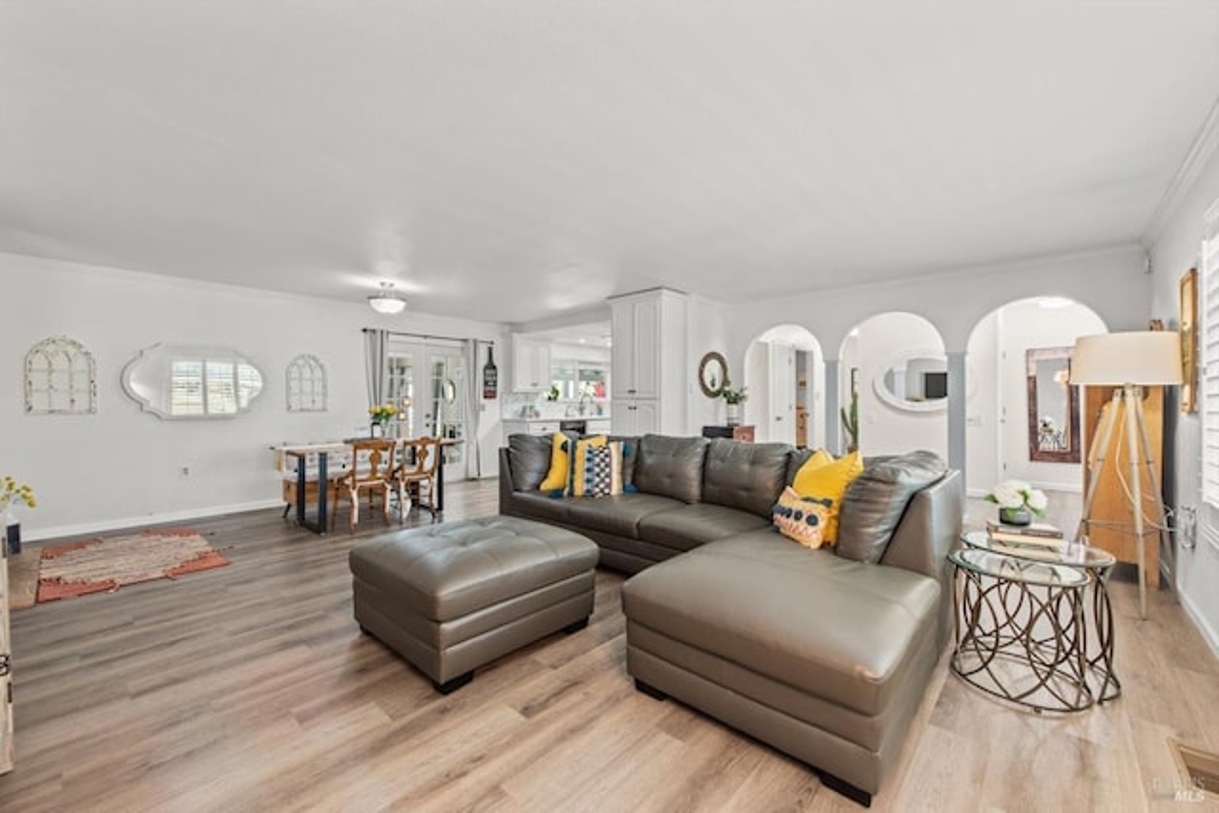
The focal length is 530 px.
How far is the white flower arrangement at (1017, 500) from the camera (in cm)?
245.1
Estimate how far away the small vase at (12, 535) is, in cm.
353.1
